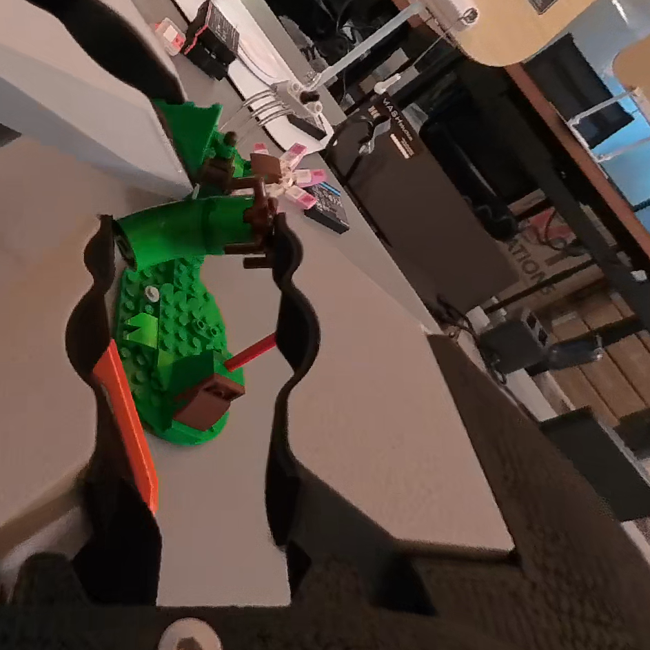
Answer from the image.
Q1. Please tell me whether the surface at (187,225) or the surface at (529,131) is farther from the camera.
(1) the surface at (529,131) (2) the surface at (187,225)
A1. 1

Q2. Depth of the surface at (361,344) from the viewer?
(1) 0.195 meters (2) 0.800 meters (3) 0.096 meters (4) 0.395 meters
A2. 3

Q3. Which has the lower depth value, the surface at (236,207) or the surface at (447,99)?
(1) the surface at (447,99) (2) the surface at (236,207)
A3. 2

Q4. camera to the surface at (633,565) distance pls
(1) 0.073 meters (2) 0.126 meters (3) 0.043 meters
A4. 1

Q5. What's the depth of the surface at (192,400) in this frame?
(1) 0.099 meters (2) 0.206 meters
A5. 2

Q6. Estimate the true distance between the surface at (529,131) and the surface at (192,400).
(1) 1.729 meters (2) 2.828 meters
A6. 1

